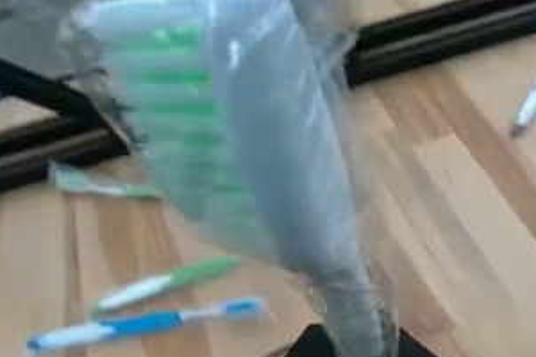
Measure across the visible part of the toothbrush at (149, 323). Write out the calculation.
Actual size ≈ 18.3 cm
Edges: (27, 347), (264, 302)
Size in pixels = √((264 - 27)² + (347 - 302)²) = 241 px
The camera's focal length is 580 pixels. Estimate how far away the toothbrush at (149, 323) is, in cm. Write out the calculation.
Distance from the camera = focal length · actual size / size in pixels = 580 · 18.3 / 241 = 44.0 cm
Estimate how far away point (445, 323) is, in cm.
41.3
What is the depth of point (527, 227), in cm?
45.7
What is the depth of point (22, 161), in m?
0.559
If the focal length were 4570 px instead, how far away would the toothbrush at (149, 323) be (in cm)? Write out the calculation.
Distance from the camera = focal length · actual size / size in pixels = 4570 · 18.3 / 241 = 347.0 cm
